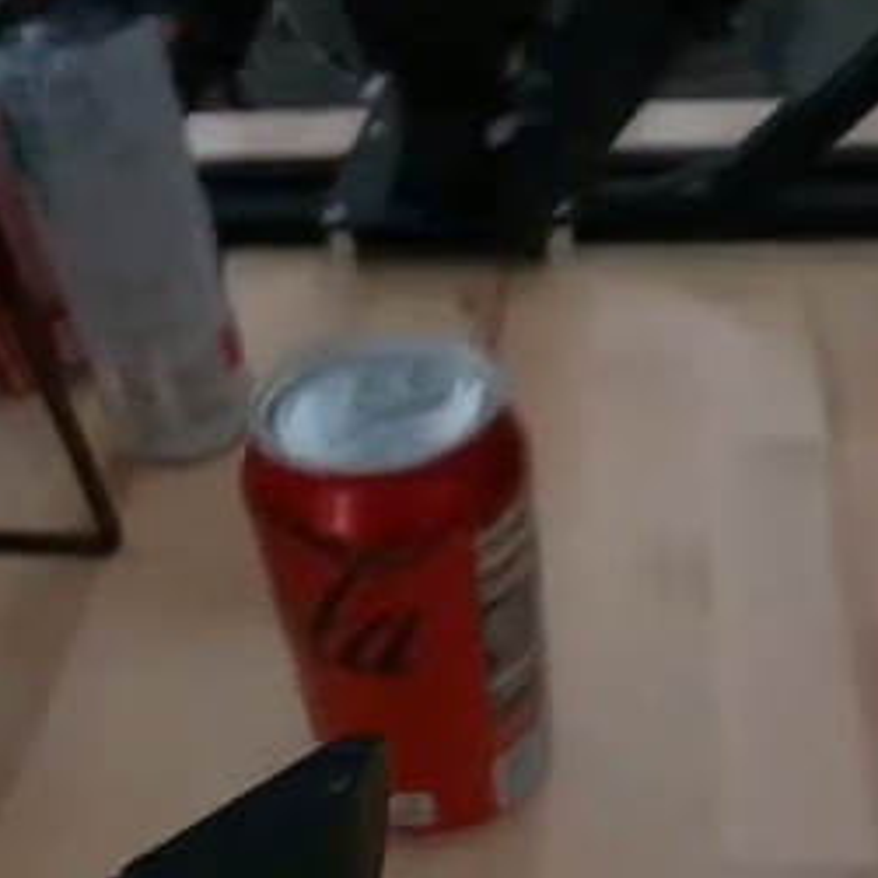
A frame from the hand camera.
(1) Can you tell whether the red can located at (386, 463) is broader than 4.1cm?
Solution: Yes
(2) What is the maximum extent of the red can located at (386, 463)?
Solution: 12.3cm
